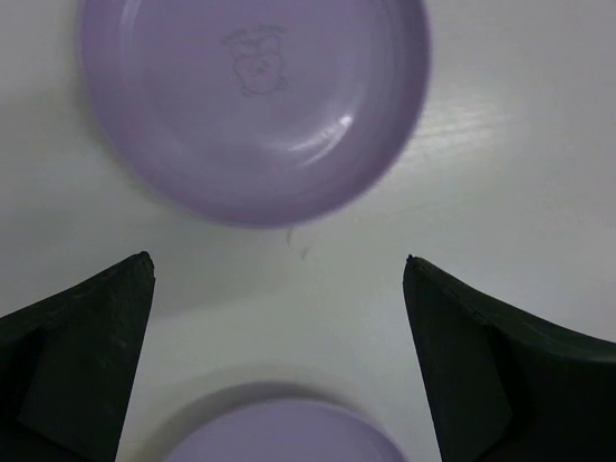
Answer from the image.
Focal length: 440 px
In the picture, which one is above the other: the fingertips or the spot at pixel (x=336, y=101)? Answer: the spot at pixel (x=336, y=101)
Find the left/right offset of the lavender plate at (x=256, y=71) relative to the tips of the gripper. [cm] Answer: 1.9 left
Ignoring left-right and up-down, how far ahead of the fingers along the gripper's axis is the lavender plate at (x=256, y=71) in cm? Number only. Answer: 15.4
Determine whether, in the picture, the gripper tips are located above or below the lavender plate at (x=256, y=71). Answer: below
